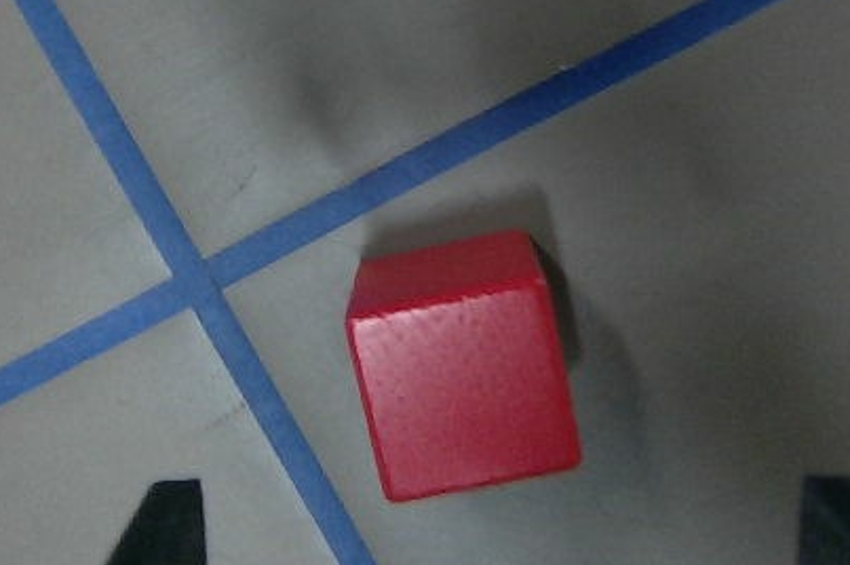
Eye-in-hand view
> Report the horizontal and vertical correction that brings the gripper in line with the red block.
Left by 0.008 m, up by 0.006 m
> Given the gripper's current pointing direction, how far ahead of the fingertips is the red block?
0.068 m
